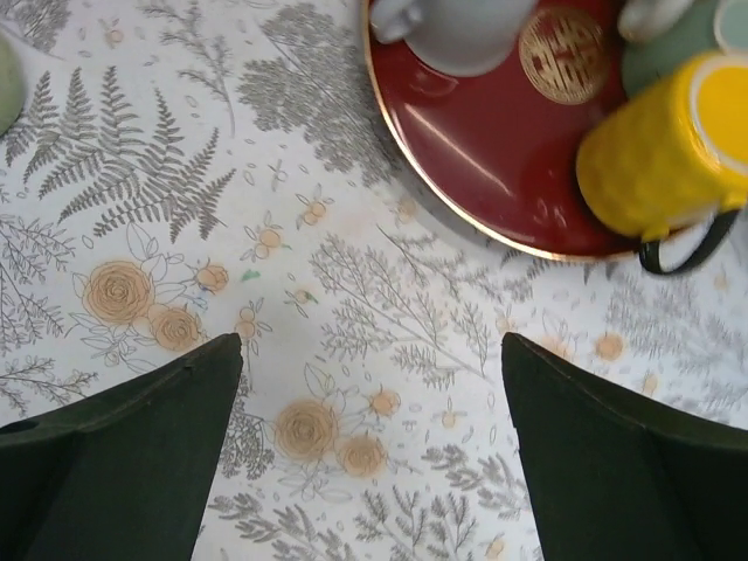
**Question:** In a horizontally flipped copy of this photo, which side would the mug at (463,37) be on compared with the yellow cup at (663,164), left or right? Return JSON.
**Answer:** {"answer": "right"}

**Question:** Tap the yellow cup at (663,164) on its left side, camera view. Does the yellow cup at (663,164) end up closer or farther, relative to the mug at (463,37)? Return JSON.
**Answer:** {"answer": "farther"}

